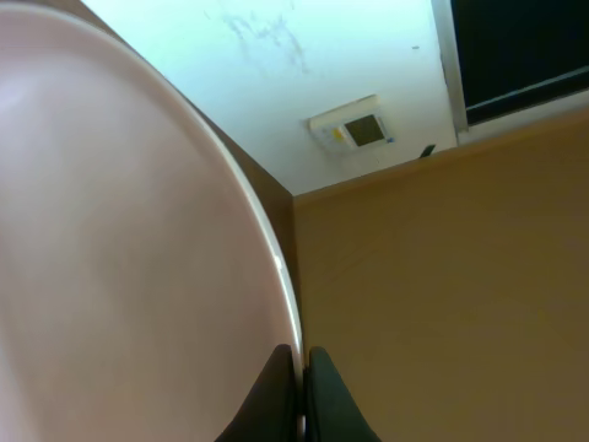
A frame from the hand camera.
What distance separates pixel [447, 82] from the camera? About 0.651 metres.
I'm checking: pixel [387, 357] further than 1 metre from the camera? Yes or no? No.
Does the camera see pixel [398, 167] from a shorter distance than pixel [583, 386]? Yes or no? No.
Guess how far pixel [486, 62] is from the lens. About 0.680 metres.
